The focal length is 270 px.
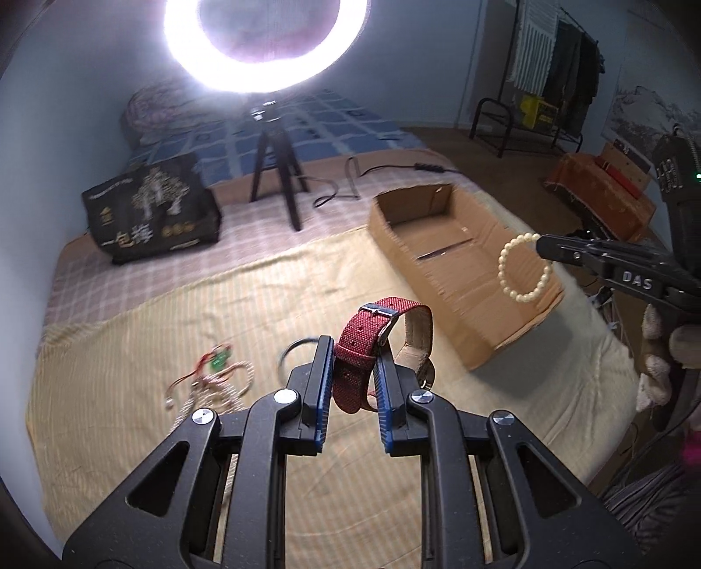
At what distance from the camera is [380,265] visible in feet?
1.219

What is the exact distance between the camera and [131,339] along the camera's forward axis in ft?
0.867

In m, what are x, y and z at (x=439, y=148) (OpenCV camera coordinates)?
(0.581, -0.838, 1.562)

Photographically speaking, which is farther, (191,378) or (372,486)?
(191,378)

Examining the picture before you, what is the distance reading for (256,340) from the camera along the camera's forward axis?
0.948 feet

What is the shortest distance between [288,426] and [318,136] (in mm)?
819

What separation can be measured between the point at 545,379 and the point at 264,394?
338 millimetres

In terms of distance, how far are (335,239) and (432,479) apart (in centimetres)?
37.1

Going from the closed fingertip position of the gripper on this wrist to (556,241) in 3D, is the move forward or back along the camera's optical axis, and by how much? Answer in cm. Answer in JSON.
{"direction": "forward", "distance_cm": 3.0}

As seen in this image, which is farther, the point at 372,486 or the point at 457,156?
the point at 457,156

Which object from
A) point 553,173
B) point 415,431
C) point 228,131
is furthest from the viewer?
point 553,173

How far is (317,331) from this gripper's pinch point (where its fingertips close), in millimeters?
177

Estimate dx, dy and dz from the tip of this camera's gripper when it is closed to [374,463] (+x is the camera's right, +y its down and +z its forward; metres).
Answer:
(0.023, 0.142, 0.080)

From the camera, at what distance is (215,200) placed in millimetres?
390

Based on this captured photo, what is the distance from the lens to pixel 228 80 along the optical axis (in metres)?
0.251

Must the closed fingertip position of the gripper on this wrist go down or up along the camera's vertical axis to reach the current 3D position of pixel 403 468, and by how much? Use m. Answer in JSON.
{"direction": "down", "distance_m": 0.149}

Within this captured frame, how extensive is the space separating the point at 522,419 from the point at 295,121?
3.373 feet

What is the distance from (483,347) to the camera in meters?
0.235

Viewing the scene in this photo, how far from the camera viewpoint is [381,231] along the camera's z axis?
0.344 m

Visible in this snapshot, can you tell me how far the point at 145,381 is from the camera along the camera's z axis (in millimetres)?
234

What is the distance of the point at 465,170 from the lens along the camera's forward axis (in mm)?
1365

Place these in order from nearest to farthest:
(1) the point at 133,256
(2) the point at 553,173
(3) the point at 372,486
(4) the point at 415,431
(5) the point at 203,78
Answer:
(4) the point at 415,431 → (3) the point at 372,486 → (5) the point at 203,78 → (1) the point at 133,256 → (2) the point at 553,173

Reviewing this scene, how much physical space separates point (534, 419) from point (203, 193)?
525 millimetres

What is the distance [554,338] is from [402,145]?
0.639m

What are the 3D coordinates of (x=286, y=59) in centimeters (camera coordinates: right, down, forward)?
(-8.5, -28.7, 26.5)

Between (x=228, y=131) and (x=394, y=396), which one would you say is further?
(x=228, y=131)

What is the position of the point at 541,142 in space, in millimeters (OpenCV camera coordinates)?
(2077, -1460, 2121)
